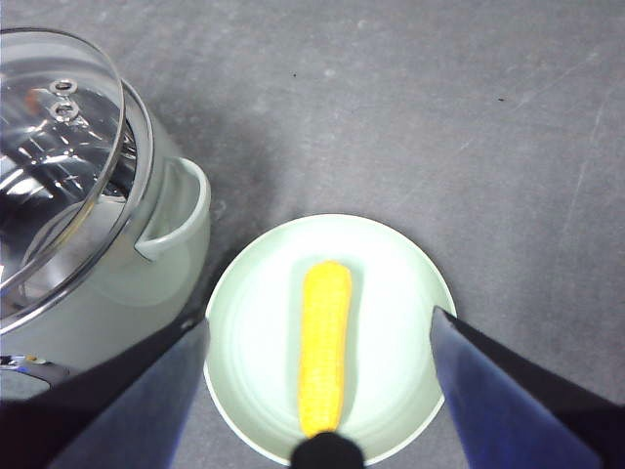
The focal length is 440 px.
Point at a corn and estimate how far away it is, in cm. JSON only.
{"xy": [328, 278], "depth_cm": 34.9}
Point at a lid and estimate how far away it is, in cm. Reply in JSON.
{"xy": [62, 111], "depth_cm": 38.1}
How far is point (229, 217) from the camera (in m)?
0.433
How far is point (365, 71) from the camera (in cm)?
50.1
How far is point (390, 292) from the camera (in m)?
0.373
